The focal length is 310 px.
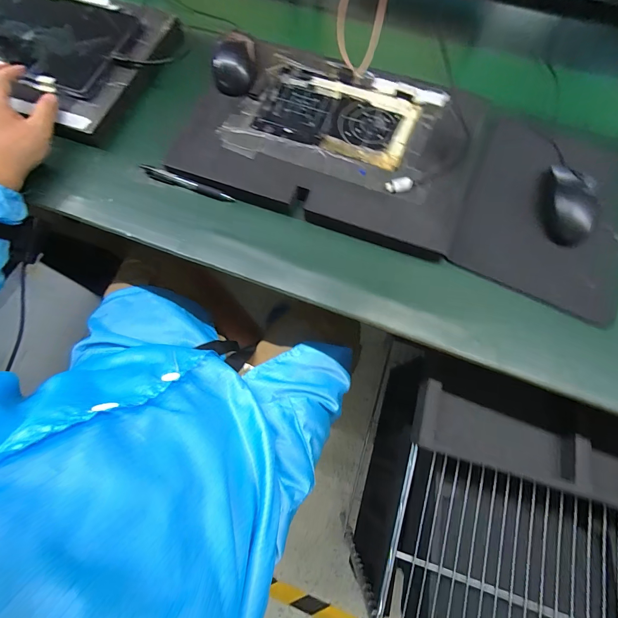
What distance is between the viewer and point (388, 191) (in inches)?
15.44

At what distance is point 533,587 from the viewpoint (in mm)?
436

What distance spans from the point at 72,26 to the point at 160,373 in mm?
557

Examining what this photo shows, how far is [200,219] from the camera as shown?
41.3 centimetres

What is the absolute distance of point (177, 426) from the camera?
0.306 meters

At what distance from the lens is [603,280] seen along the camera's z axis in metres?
0.381

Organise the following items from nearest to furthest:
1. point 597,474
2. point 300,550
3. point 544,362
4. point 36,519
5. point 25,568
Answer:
point 25,568 < point 36,519 < point 544,362 < point 597,474 < point 300,550

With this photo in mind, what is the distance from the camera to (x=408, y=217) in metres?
0.385

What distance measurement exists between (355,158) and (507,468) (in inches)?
17.73

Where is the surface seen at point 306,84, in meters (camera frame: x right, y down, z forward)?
(-0.003, -0.323, 0.451)

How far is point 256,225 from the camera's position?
16.22 inches

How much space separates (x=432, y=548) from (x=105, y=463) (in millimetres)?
460

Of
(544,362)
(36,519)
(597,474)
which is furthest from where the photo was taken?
(597,474)

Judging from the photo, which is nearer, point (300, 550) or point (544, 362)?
point (544, 362)

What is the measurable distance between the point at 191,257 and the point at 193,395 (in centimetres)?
17.3

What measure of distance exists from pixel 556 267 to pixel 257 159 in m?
0.402

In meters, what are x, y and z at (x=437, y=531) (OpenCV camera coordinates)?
(0.191, 0.332, 0.466)

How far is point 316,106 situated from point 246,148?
0.118 metres

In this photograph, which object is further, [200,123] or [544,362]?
[200,123]

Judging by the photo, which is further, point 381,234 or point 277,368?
point 277,368

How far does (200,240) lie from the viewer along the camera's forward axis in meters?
0.403

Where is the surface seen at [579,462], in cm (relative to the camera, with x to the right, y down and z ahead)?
(35.3, 20.1, 40.9)

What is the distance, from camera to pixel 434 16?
2.004 ft
